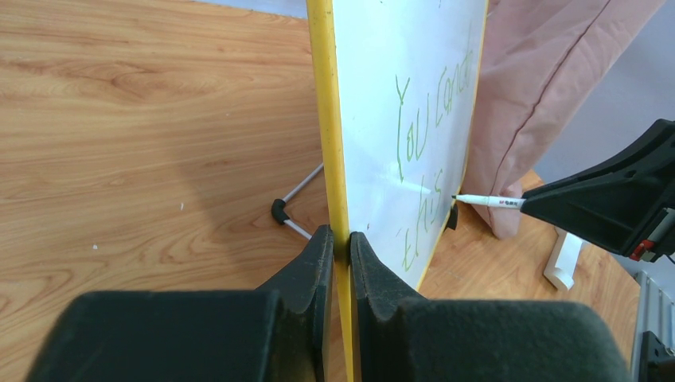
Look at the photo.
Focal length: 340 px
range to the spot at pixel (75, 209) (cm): 22.7
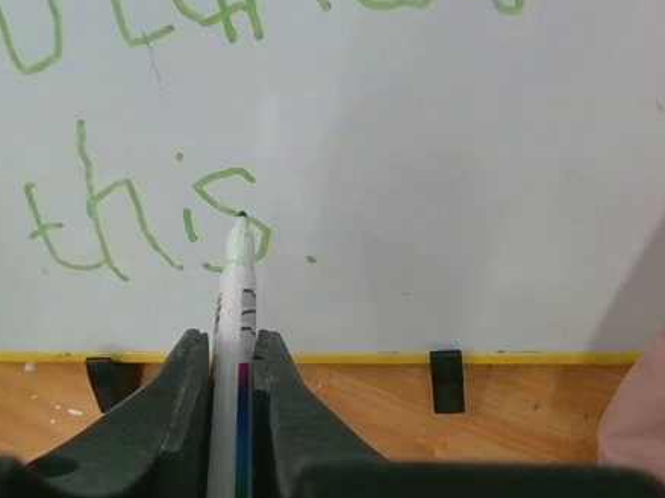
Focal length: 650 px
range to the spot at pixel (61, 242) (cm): 27.4
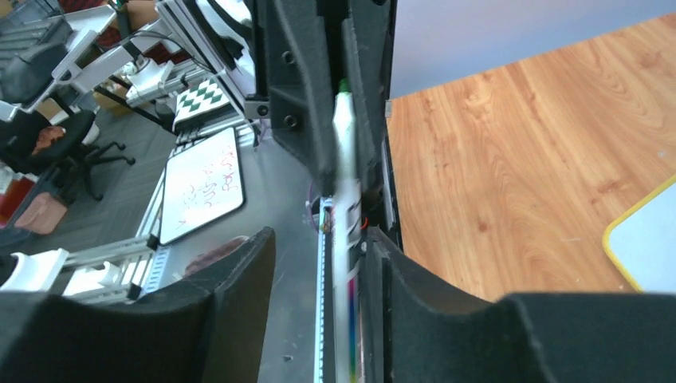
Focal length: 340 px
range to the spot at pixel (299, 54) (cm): 12.4
